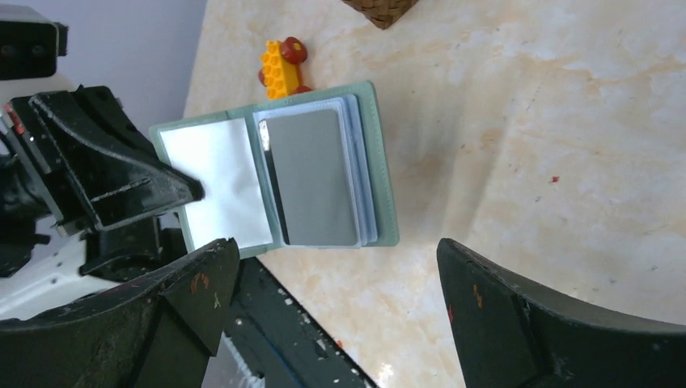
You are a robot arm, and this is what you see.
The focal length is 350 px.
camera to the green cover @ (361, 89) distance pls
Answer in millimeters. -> Somewhere near 195 millimeters.
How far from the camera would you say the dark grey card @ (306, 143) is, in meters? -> Approximately 0.207 meters.
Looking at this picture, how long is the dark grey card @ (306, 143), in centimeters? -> 8.0 centimeters, roughly.
